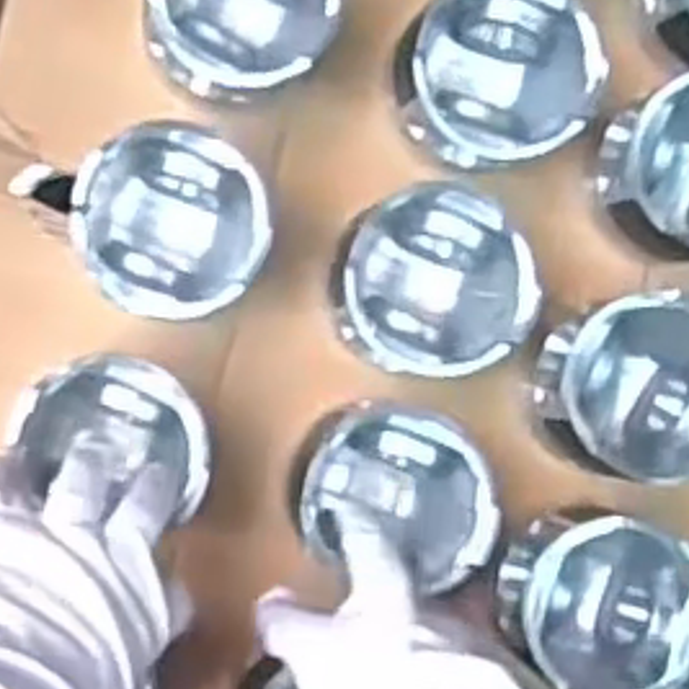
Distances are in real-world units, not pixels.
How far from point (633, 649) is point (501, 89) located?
0.861 ft

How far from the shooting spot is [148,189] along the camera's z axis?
648 millimetres

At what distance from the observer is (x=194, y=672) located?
2.214 ft

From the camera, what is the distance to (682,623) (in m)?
0.65

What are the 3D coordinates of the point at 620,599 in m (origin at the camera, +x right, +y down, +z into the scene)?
(0.126, 0.118, 0.680)

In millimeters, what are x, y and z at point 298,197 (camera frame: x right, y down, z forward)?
(-22, -70, 689)

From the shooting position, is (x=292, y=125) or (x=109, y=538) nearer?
(x=109, y=538)

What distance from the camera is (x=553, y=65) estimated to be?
0.66 m

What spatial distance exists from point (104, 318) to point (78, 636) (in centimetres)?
21.8

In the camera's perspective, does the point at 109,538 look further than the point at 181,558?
No

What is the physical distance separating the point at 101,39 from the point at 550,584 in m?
0.32

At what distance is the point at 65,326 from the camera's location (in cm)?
67.5

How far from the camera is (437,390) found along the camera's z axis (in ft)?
2.31

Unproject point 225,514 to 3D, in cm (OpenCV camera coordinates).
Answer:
(-5.6, 8.1, 68.1)

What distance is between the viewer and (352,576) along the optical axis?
0.57 metres

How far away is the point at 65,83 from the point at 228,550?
0.23m

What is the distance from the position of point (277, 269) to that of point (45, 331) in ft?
0.38

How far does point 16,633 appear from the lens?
1.568 ft

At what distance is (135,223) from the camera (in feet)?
2.13

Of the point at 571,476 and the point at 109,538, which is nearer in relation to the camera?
the point at 109,538
